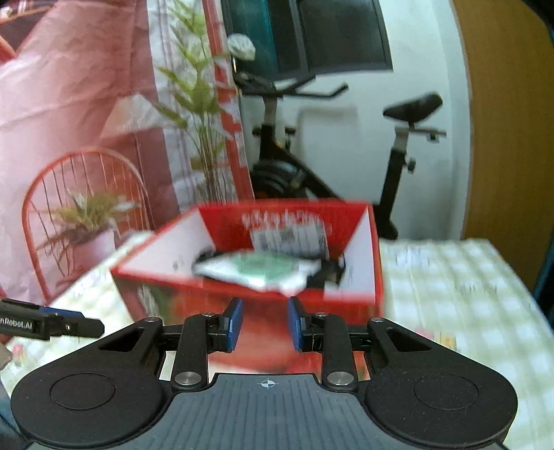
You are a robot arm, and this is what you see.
How far is pixel column 120, row 153 from me, looking through this camera?
65.1 cm
How far off is the red box at column 346, row 305 from whoever took this picture?
18.7 cm
Camera distance of pixel column 322, row 28?
106.3 cm
Along the viewing direction, how far away is pixel column 423, row 62?
80.0 cm
i need the depth for pixel column 118, row 76
56.9 cm
